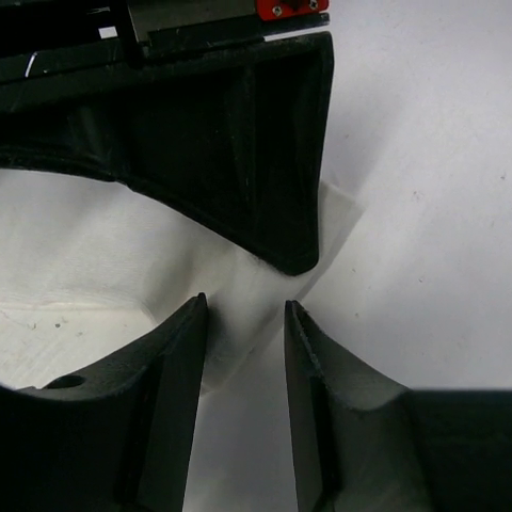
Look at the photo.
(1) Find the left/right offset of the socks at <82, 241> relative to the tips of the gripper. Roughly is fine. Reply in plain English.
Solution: Should be 3 inches to the left.
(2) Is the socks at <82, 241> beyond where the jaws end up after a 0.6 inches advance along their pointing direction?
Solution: Yes
